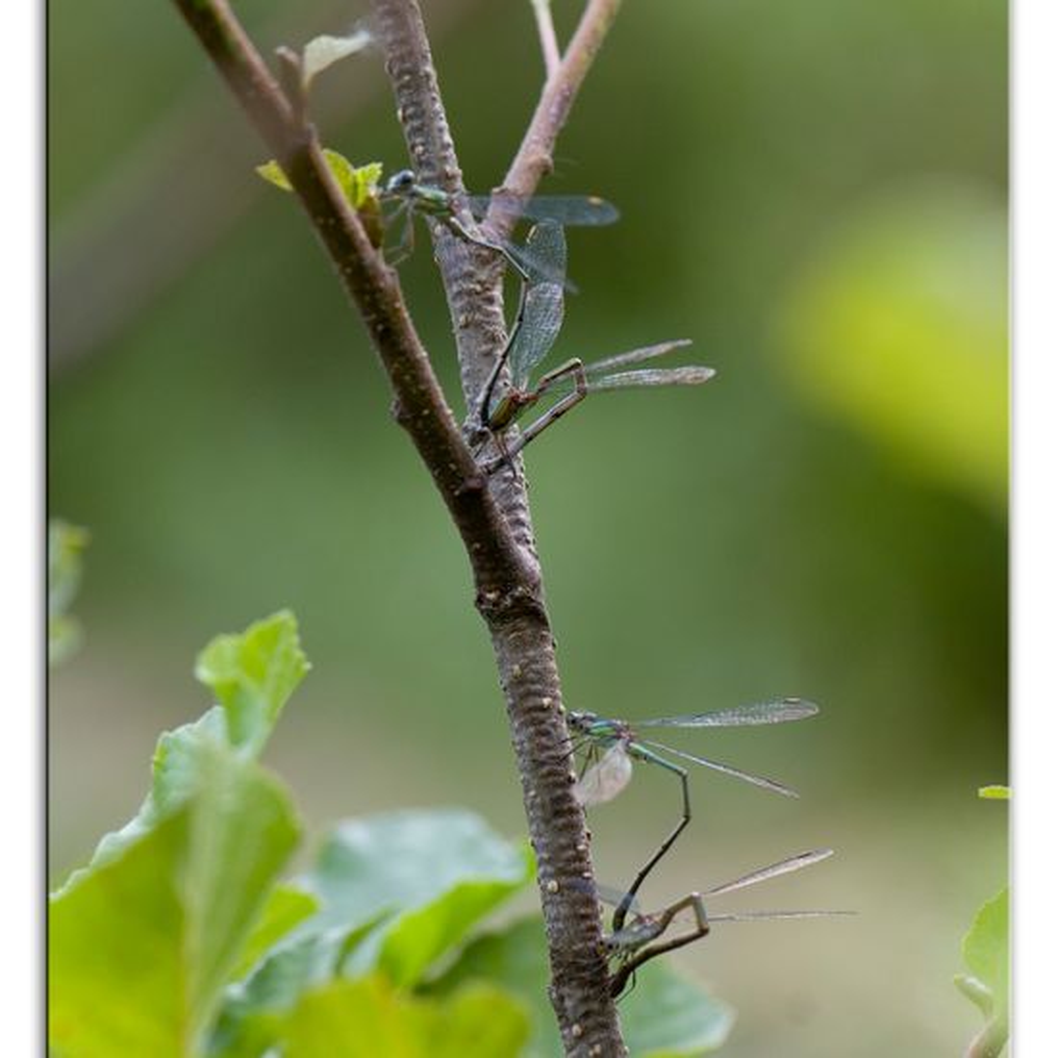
gripper opening for the mating damselfly pair at column 537, row 314: 3.9 centimetres
